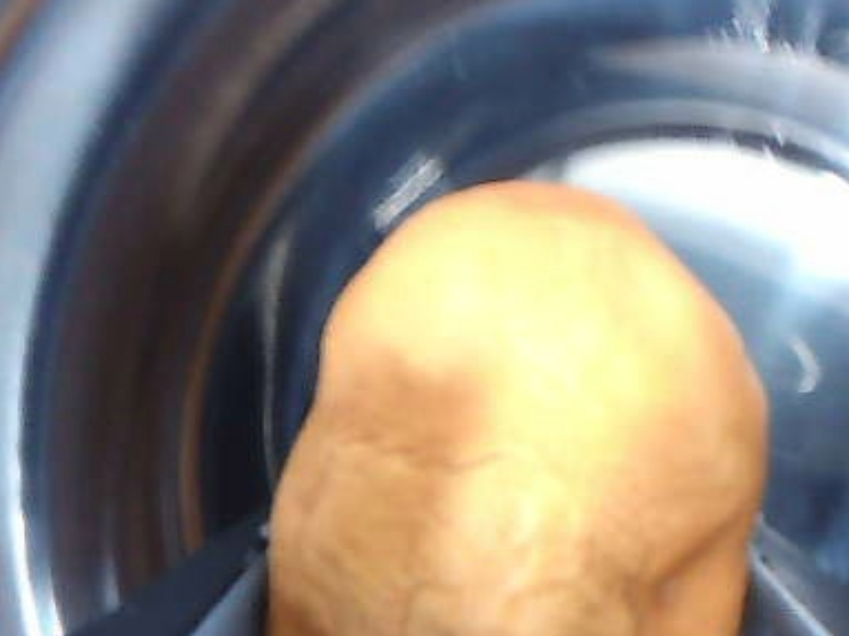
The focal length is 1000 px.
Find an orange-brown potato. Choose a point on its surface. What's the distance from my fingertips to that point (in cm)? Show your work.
Where the fingertips would meet: at (522, 573), depth ≈ 12.3 cm
Orange-brown potato: at (519, 495), depth ≈ 8.5 cm
Ahead = object depth - fingertip depth = 8.5 - 12.3 = -3.8 cm
Right of the fingertips ≈ -0.1 cm
Down from the fingertips ≈ -1.6 cm
Straight-line distance = sqrt(ahead^2 + right^2 + down^2) = sqrt((-3.8)^2 + (-0.1)^2 + (-1.6)^2) = 4.1 cm
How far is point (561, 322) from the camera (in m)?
0.09
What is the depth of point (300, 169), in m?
0.16
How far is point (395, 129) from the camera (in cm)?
16.5
